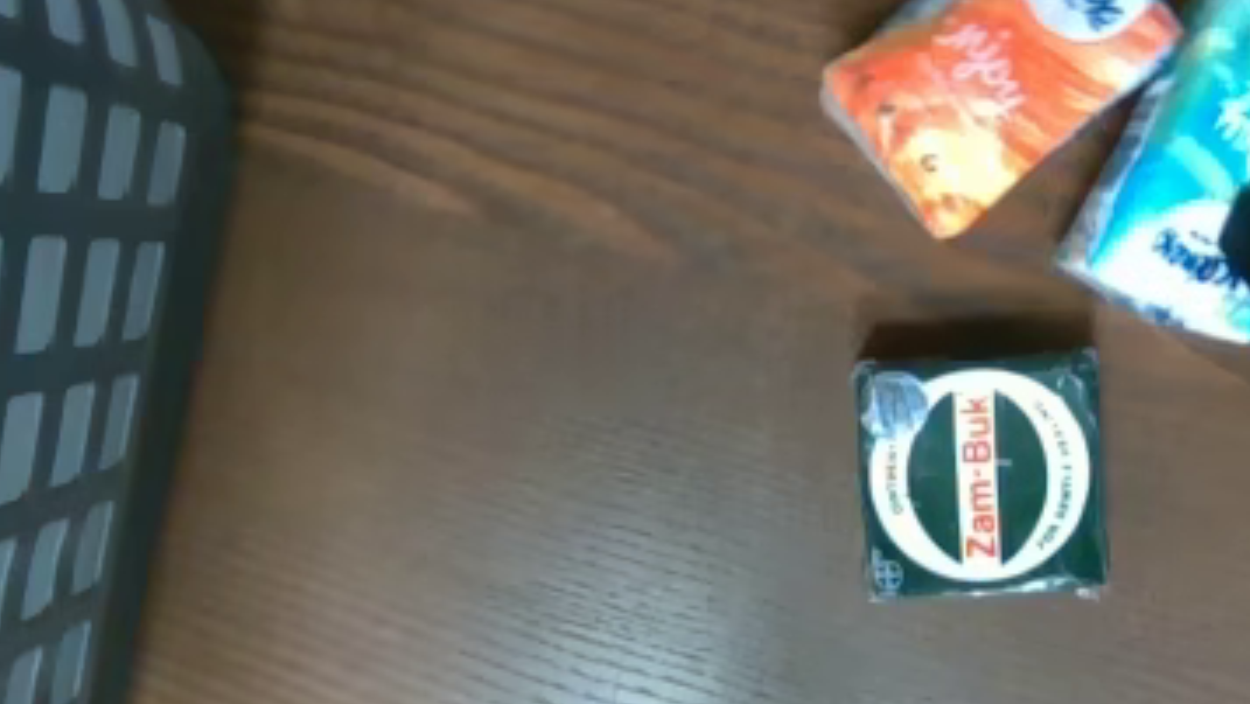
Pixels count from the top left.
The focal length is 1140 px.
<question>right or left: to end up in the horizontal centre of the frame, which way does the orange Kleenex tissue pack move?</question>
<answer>left</answer>
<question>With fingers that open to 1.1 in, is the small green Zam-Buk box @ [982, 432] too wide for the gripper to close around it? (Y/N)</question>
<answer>Y.</answer>
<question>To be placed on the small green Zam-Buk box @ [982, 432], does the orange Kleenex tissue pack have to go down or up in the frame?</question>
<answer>down</answer>
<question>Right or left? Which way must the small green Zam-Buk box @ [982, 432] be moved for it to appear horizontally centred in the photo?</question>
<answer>left</answer>
